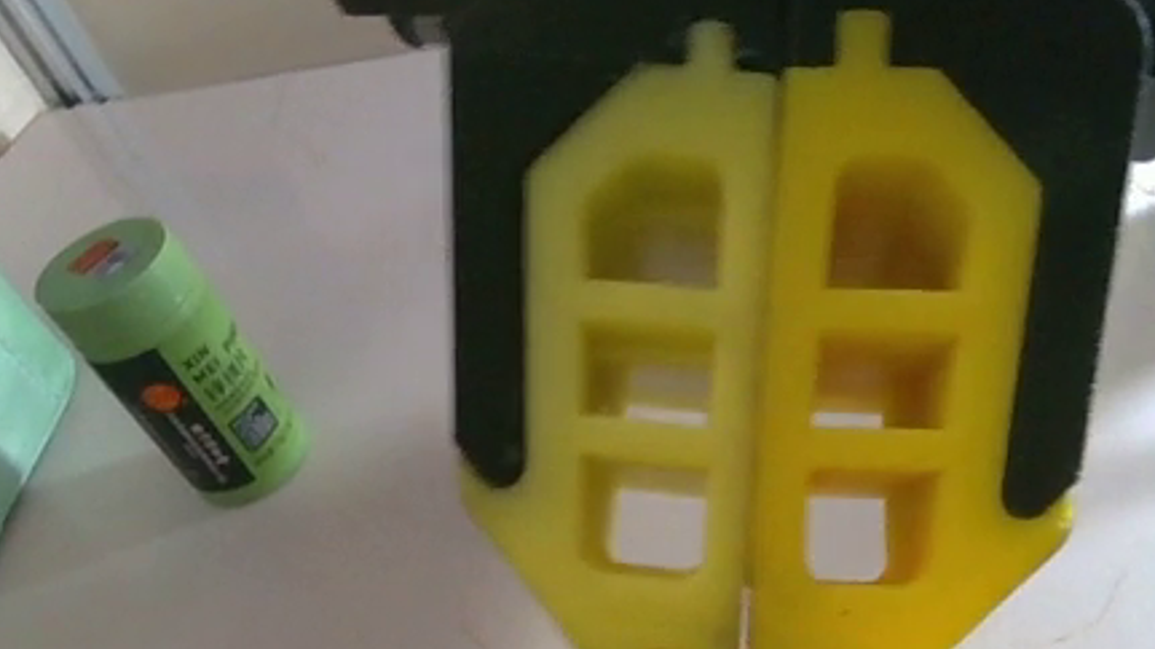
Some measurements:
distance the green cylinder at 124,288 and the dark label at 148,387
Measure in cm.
approx 4.0 cm
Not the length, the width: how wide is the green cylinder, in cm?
4.9 cm, roughly.
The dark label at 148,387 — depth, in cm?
About 36.8 cm.
